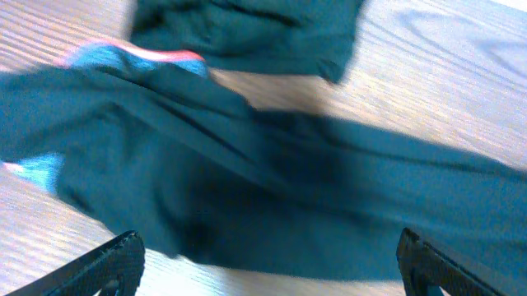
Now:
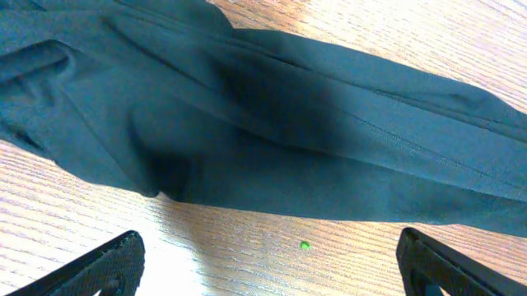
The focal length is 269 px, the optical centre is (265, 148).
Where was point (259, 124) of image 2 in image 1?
[292, 200]
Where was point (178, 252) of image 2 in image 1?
out of view
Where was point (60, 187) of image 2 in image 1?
hidden
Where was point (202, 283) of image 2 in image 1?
out of view
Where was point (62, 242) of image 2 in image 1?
out of view
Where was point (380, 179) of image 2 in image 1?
hidden
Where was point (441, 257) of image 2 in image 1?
on the gripper
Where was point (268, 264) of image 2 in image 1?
out of view
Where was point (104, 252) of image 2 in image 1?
on the gripper
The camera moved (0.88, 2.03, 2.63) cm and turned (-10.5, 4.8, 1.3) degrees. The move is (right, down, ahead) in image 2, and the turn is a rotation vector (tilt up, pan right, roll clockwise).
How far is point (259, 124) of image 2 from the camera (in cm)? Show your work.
In image 1: (292, 200)
Lens distortion: small
Without the rotation = (292, 200) rotated by (10.5, -4.8, -1.3) degrees = (270, 150)
Shift in y = 150 − 124 = 26 px
Pixels from centre = 150 − 148 = 2 px
Depth = (focal length × move down − pixels from centre × move ahead) / shift = (269 × 2.03 − 2 × 2.63) / 26 = (546.07 − 5.26) / 26 = 540.81 / 26 = 20.8 cm
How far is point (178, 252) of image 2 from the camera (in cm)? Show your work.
In image 1: out of view, so can't triangulate
Estimated depth ≈ 18.8 cm
